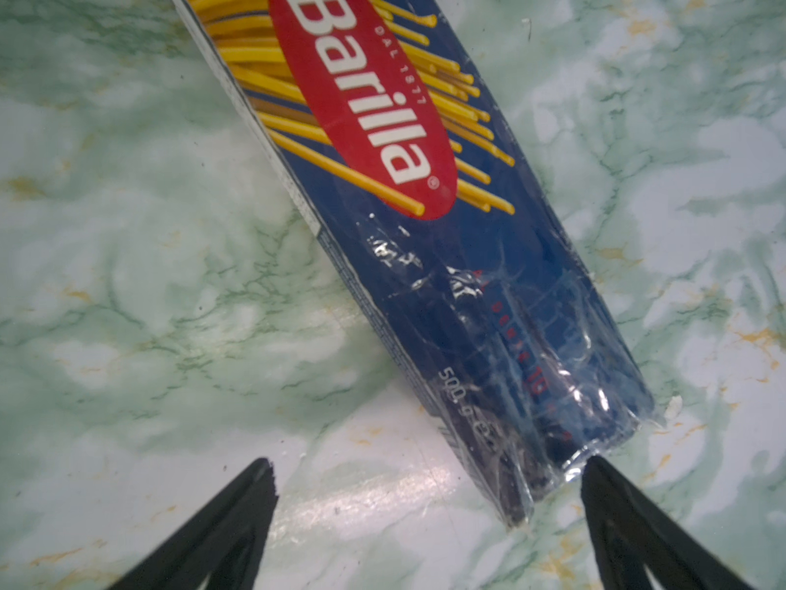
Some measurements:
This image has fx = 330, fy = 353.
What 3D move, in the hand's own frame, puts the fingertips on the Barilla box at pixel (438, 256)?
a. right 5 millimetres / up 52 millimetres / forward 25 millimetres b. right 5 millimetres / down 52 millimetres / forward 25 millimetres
a
